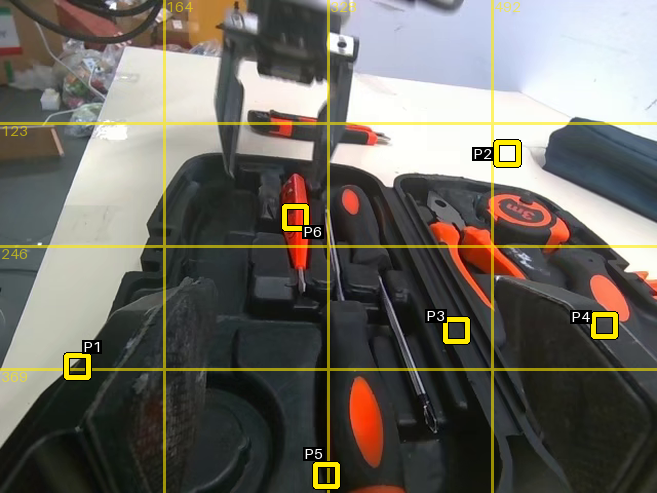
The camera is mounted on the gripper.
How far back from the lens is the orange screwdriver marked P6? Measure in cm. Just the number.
23.6
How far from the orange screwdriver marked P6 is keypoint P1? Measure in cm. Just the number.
18.3
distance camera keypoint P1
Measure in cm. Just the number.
5.7
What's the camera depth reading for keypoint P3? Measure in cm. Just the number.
18.3
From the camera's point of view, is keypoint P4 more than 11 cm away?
no
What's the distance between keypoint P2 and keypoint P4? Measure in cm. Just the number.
48.3
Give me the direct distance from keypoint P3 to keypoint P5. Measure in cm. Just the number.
8.7
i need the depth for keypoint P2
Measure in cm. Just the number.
49.5
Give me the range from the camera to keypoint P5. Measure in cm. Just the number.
12.9
